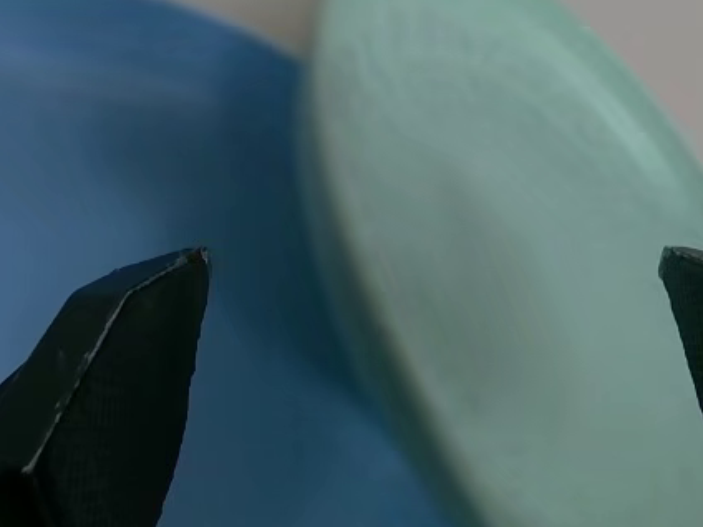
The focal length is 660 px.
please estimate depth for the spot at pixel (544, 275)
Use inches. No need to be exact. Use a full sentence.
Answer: In camera coordinates, the spot at pixel (544, 275) has a depth of 7 in.
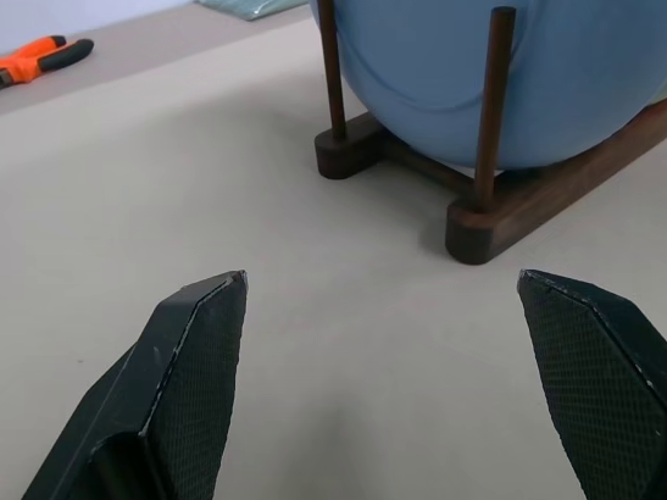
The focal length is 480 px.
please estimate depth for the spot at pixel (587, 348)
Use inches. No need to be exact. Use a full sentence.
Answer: In camera coordinates, the spot at pixel (587, 348) has a depth of 3 in.
